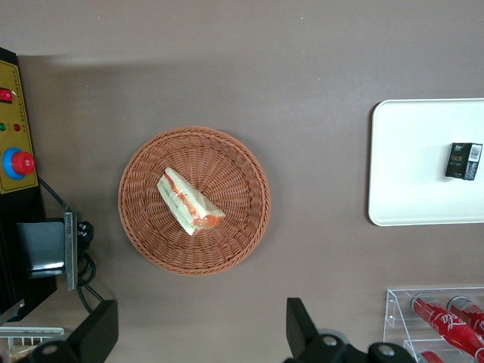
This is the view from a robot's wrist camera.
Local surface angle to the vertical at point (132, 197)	31°
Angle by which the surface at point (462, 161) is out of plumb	5°
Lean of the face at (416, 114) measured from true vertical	90°
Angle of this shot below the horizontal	82°
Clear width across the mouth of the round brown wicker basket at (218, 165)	0.27 metres
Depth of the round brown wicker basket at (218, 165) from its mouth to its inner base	0.04 metres
